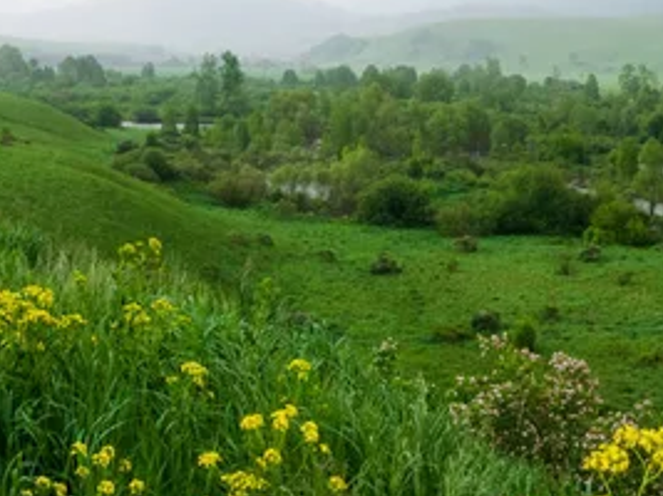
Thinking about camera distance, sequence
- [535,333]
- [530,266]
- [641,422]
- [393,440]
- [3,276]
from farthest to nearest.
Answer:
[530,266], [535,333], [641,422], [3,276], [393,440]

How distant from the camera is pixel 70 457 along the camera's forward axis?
636 cm

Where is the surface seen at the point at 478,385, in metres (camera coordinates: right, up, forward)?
(3.68, -3.43, 22.66)

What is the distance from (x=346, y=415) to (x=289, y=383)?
60cm

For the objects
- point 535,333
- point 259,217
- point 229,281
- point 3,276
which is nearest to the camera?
point 3,276

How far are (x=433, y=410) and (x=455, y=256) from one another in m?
55.5

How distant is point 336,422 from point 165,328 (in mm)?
2049

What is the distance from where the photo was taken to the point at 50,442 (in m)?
6.93

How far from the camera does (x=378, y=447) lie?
701 centimetres

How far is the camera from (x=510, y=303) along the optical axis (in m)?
48.8

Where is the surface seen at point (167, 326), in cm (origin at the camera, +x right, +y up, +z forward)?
(-147, -71, 864)

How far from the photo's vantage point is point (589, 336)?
140 feet

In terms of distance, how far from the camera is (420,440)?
726 cm

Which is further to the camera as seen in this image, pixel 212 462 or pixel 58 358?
pixel 58 358

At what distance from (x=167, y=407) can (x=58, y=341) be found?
44.5 inches

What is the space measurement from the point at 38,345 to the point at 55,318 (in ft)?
1.97

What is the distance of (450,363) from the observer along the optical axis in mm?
37784

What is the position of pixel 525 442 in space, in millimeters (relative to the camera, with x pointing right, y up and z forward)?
(4008, -4008, 18672)

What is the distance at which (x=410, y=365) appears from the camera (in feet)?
118

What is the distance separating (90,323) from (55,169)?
5268 centimetres

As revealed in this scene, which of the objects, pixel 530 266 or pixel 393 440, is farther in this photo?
pixel 530 266

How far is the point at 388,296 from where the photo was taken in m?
51.5

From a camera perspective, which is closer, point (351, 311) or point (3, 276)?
point (3, 276)
